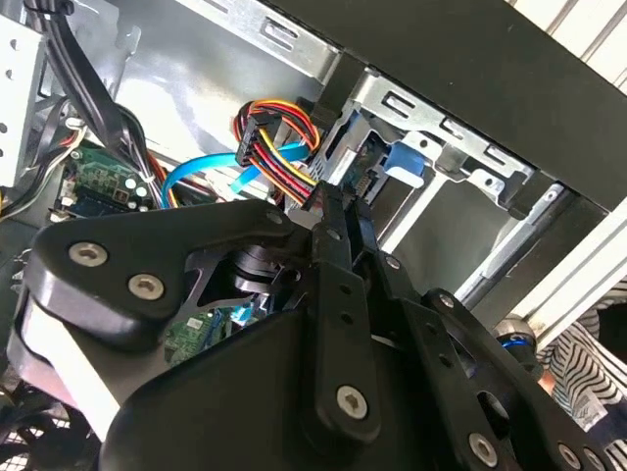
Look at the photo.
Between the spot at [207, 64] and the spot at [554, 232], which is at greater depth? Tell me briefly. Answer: The spot at [207, 64], by depth.
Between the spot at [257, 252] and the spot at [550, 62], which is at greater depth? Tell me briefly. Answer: The spot at [550, 62], by depth.
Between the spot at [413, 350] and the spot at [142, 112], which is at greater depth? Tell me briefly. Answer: The spot at [142, 112], by depth.
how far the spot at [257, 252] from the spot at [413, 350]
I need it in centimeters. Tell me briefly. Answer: 4.7 centimeters
